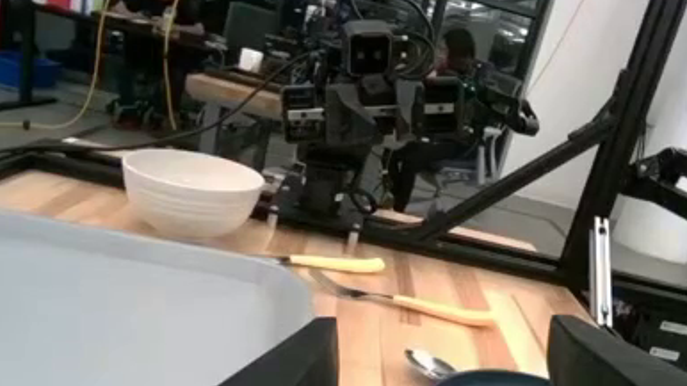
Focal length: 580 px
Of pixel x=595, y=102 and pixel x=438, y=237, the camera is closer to pixel x=438, y=237.
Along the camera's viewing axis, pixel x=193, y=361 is 41.6 cm out.
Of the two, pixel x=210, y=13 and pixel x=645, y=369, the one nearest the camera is pixel x=645, y=369.
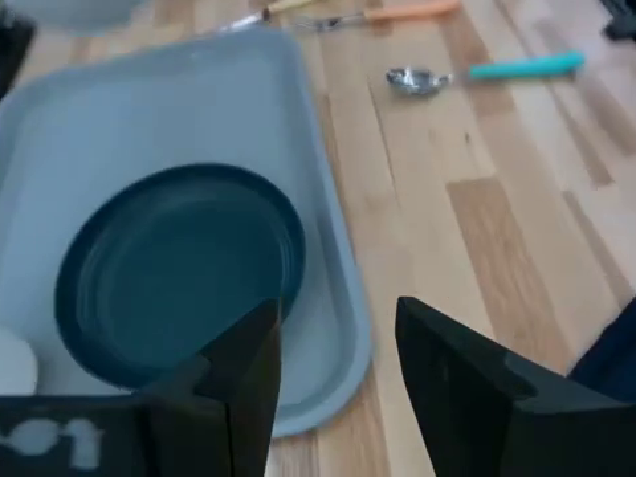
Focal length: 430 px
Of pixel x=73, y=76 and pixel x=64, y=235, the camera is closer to pixel x=64, y=235.
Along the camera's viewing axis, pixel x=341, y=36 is 51.0 cm out.
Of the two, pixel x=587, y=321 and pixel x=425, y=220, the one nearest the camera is pixel x=587, y=321.
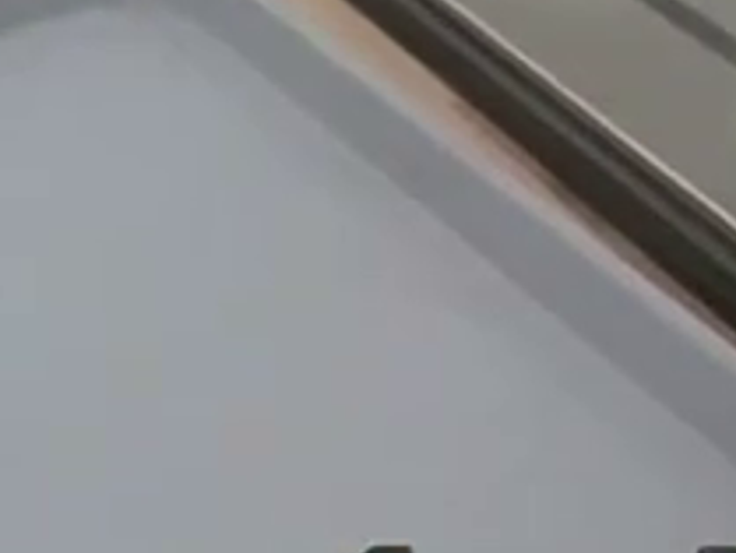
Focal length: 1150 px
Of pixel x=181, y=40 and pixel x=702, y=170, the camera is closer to pixel x=181, y=40.
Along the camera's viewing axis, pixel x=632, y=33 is 225.4 cm out.
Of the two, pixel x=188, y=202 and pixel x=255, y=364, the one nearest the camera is pixel x=255, y=364.
